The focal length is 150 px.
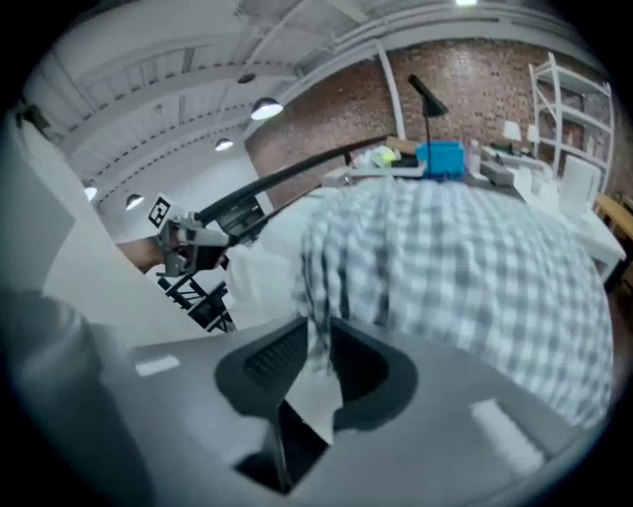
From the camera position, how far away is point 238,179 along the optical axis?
213.14 inches

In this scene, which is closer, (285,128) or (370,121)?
(370,121)

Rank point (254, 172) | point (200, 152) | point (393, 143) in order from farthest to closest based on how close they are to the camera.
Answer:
point (254, 172), point (200, 152), point (393, 143)

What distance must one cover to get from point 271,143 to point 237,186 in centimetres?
238.6

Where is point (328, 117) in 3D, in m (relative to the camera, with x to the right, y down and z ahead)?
(0.217, -2.738, 2.581)

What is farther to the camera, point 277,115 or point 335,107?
point 277,115

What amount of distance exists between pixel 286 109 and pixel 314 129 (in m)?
1.08

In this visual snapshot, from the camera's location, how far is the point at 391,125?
6.509 ft

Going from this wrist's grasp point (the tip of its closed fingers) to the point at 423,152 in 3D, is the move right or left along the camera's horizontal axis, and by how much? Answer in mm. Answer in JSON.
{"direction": "right", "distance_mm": 649}

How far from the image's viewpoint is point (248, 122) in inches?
169.21

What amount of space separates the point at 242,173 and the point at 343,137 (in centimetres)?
466.3

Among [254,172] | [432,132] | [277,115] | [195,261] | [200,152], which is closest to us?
[195,261]

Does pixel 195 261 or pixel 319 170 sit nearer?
pixel 195 261

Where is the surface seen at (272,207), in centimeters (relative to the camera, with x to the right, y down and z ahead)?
(-223.2, -187.4, 691.1)

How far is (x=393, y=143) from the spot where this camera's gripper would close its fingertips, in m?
1.22

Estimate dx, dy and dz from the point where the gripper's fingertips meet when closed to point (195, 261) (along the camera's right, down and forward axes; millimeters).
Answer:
(-241, -21, 142)

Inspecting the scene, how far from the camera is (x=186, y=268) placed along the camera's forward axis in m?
0.23

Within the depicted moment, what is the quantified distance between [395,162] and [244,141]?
6805 millimetres

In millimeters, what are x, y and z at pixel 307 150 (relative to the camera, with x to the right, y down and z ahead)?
(-304, -2539, 3534)

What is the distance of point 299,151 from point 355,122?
1.88 meters

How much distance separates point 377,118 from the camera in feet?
6.73

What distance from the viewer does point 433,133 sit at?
1.63 metres

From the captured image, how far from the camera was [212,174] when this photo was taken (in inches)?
179.90

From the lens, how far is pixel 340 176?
95.6 centimetres

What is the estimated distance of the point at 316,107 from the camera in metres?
2.58

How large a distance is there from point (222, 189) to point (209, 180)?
60.4 centimetres
